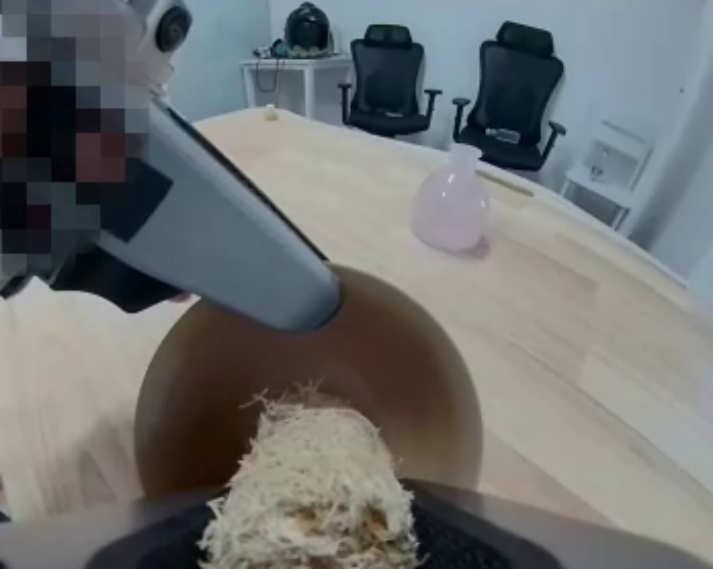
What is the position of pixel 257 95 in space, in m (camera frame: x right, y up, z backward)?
(-0.876, 1.784, -2.612)

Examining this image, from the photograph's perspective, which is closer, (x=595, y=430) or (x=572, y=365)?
(x=595, y=430)

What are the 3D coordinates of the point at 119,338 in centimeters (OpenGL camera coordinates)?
(-18.4, -3.8, -19.9)

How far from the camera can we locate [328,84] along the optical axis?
236.8 cm

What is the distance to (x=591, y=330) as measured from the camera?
238 millimetres

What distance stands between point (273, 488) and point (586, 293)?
0.329 metres

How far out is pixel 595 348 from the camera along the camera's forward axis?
22.1cm

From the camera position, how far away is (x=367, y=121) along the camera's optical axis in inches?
80.00

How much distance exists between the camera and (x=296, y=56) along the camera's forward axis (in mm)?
2111

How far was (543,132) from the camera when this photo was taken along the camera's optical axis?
189.1cm

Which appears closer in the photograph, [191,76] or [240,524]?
[240,524]

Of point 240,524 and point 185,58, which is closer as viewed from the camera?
point 240,524

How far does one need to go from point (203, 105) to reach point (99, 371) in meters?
3.053

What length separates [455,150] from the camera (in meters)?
0.279

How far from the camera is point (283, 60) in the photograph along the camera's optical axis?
2166 millimetres

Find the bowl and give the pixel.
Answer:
[357,353]

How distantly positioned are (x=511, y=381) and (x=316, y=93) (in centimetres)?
274.5

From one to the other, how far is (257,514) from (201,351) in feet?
0.201
